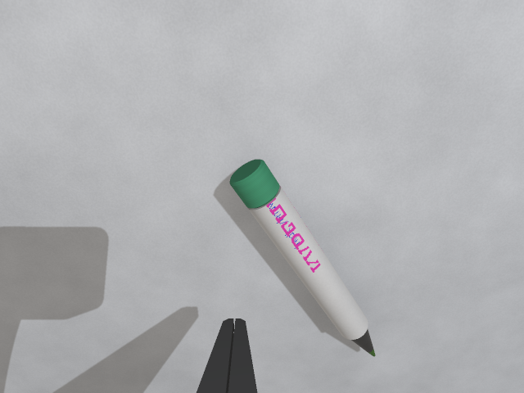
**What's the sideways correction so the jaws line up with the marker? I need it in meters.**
0.028 m right, roughly.

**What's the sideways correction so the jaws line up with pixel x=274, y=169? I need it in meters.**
0.017 m right, roughly.

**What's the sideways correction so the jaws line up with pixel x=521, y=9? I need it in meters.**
0.102 m right, roughly.

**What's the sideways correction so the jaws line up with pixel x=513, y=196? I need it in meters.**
0.128 m right, roughly.

